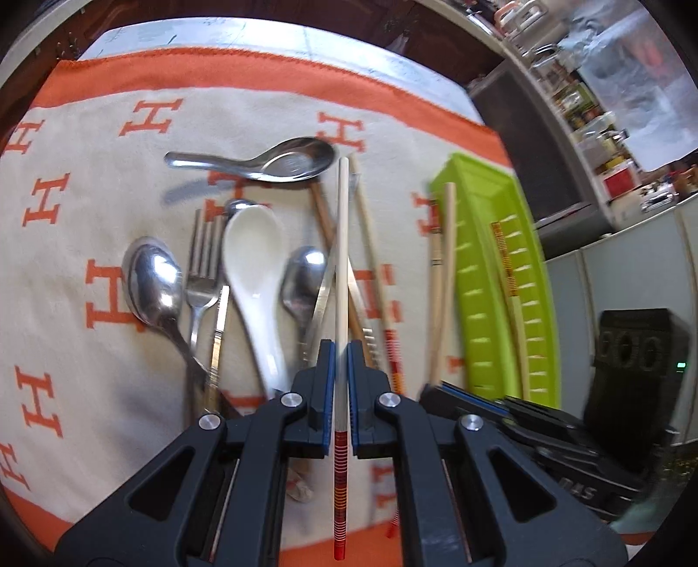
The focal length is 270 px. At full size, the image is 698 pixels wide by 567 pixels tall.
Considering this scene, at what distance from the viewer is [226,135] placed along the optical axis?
177 millimetres

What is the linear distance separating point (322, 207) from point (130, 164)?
15.5 cm

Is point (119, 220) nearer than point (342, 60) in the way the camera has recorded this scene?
Yes

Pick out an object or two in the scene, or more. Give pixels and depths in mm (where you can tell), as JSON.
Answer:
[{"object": "white ceramic spoon", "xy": [253, 257], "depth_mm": 154}, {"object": "pale chopstick", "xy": [343, 244], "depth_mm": 138}, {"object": "steel soup spoon", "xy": [279, 162], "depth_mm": 184}, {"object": "fork", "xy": [203, 262], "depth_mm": 150}, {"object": "orange-and-cream cloth", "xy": [87, 218]}]

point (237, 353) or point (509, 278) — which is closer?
point (237, 353)

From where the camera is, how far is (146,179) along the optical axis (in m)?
0.144

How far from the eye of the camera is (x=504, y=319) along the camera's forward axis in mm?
247

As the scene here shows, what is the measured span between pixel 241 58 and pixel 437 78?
0.358 metres

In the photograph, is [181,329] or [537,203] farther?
[537,203]

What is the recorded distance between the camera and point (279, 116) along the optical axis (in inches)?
7.92

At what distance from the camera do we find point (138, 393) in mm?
112

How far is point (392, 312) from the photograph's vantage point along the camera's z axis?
193 mm

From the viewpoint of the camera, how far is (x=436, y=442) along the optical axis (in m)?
0.060

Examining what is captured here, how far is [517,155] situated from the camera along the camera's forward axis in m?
0.625

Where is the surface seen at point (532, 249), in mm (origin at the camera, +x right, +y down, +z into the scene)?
(213, -28, 244)

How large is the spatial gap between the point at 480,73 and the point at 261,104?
0.952 m

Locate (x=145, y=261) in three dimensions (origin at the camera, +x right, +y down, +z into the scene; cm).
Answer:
(-11.8, -0.8, 12.9)

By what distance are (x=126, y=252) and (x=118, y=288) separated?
23 mm
